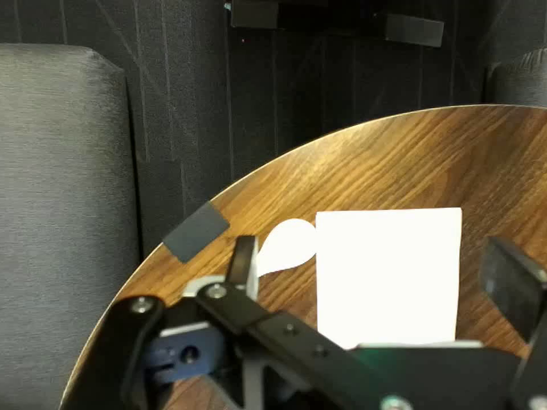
camera-nearest of point (472, 356) and point (521, 29) ... point (472, 356)
nearer item, point (450, 223) vs point (2, 87) ... point (450, 223)
point (390, 335) range from camera ... 36.2 centimeters
point (477, 143) distance to camera ... 33.8 centimeters
point (2, 87) ↔ point (390, 335) distance ... 95.8 centimeters
point (198, 271) observed depth ... 34.5 centimeters
distance from point (450, 223) to point (472, 356) ... 27.8 centimeters
